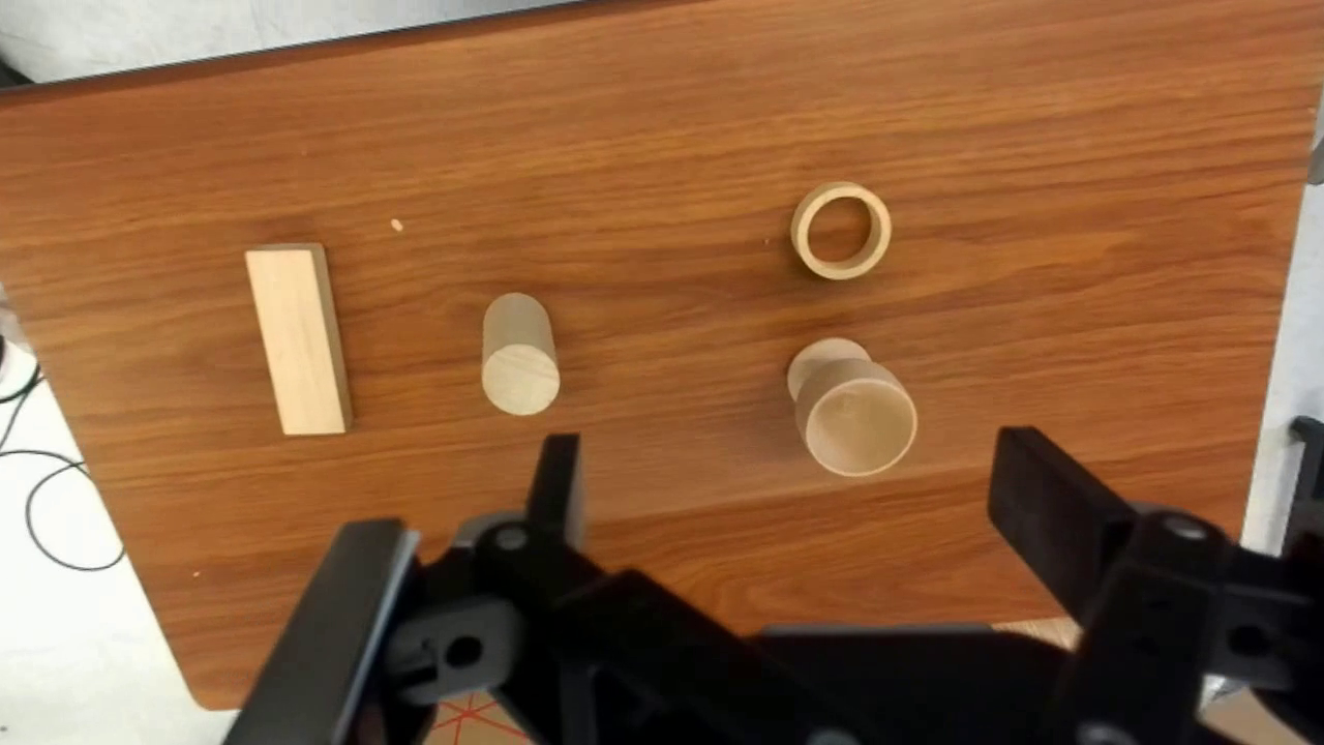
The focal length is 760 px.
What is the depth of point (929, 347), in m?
0.38
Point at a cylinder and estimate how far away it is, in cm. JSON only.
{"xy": [520, 357], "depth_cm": 31.0}
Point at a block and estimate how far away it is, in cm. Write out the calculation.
Pixel: (298, 341)
Edge pixels: (283, 244), (317, 435)
Span in pixels = sqrt((317 - 283)**2 + (435 - 244)**2) = 194 px
Physical span ~ 9.4 cm
Depth = focal length * physical span / span in pixels = 760 * 9.4 / 194 = 36.8 cm
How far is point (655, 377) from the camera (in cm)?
38.7
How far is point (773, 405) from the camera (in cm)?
39.4
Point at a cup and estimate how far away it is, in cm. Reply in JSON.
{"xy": [859, 424], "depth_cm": 34.0}
